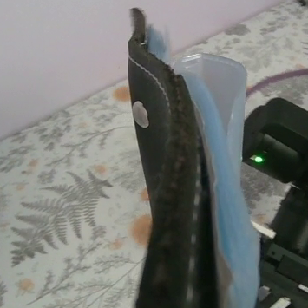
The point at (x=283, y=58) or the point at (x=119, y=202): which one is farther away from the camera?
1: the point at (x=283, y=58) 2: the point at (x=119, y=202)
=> 1
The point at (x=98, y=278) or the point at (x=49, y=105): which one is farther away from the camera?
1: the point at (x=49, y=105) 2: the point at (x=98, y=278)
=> 1
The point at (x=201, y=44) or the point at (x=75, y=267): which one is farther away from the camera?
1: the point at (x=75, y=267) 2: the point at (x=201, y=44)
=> 2
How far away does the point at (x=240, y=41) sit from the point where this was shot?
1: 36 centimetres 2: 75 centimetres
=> 2
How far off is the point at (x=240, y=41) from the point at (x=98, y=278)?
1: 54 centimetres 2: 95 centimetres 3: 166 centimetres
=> 1
